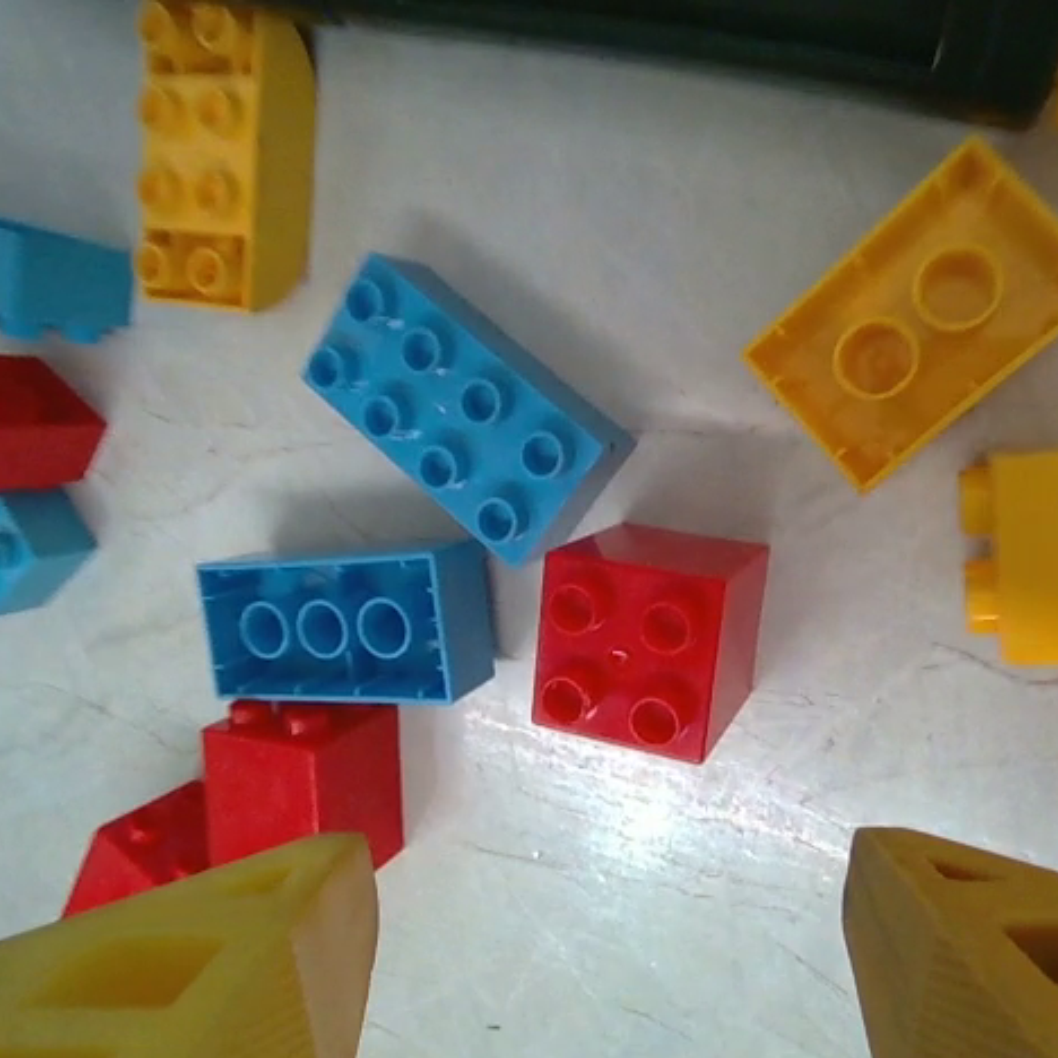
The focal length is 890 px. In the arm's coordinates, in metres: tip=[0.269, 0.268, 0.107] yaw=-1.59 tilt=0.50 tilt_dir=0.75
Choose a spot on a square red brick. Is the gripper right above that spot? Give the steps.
Square red brick: at (649, 640)
Spot straight below the gripper: (737, 710)
Offset right in the picture ≈ -0.012 m
Offset up in the picture ≈ 0.014 m
Picture right, in the arm's axes = (cos(yaw), sin(yaw)) = (cos(-1.59), sin(-1.59)) = (-0.019, -1.000)
Picture up, in the arm's axes = (-sin(yaw), cos(yaw)) = (1.000, -0.019)
Move = offset right × picture right + offset up × picture up = -0.012 × (-0.019, -1.000) + 0.014 × (1.000, -0.019) = (0.014, 0.012) m
New position = tip + move = (0.269, 0.268) + (0.014, 0.012) = (0.283, 0.280) m
Distance to move = √(0.014² + 0.012²) = 0.018 m
Lined up (within 0.02 m)? 0.018 < 0.02, so yes
